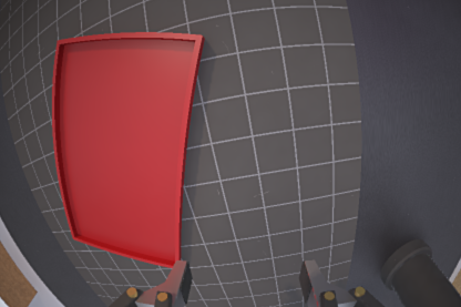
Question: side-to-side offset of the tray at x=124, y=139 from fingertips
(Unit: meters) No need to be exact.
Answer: 0.11 meters to the left.

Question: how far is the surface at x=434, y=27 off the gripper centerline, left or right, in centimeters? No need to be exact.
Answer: 20 centimeters to the right.

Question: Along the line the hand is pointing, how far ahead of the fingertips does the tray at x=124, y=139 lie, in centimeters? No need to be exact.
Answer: ~9 centimeters.

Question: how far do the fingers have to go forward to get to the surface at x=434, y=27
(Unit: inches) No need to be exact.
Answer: ~4 inches.

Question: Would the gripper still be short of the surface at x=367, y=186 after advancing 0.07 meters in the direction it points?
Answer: Yes.

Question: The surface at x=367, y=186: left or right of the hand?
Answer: Right.

